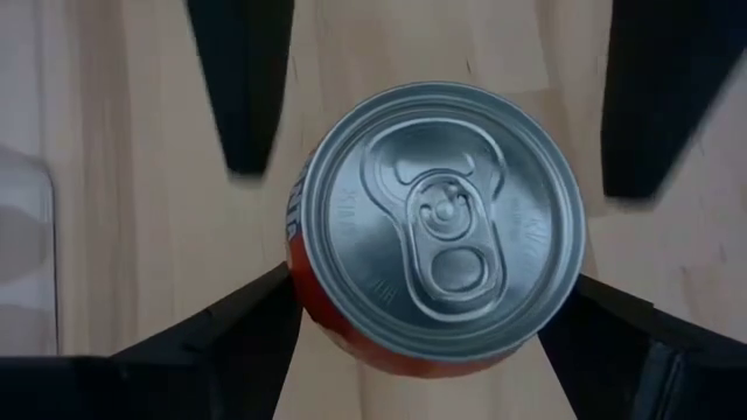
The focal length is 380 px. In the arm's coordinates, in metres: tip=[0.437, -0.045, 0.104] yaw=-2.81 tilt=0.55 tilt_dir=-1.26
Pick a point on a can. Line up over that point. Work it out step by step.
Can: at (437, 235)
Spot straight below the gripper: (411, 279)
Offset right in the image ~ 0.000 m
Offset up in the image ~ 0.007 m
Image right, in the arm's axes = (cos(yaw), sin(yaw)) = (cos(-2.81), sin(-2.81)) = (-0.946, -0.326)
Image up, in the arm's axes = (-sin(yaw), cos(yaw)) = (0.326, -0.946)
Move = offset right * image right + offset up * image up = 0.000 * (-0.946, -0.326) + 0.007 * (0.326, -0.946) = (0.002, -0.007) m
Target = tip + move = (0.437, -0.045) + (0.002, -0.007) = (0.439, -0.052) m
Length of the move = sqrt(0.002**2 + (-0.007)**2) = 0.007 m
Lined up to begin with (within 0.02 m)? 0.007 < 0.02, so yes
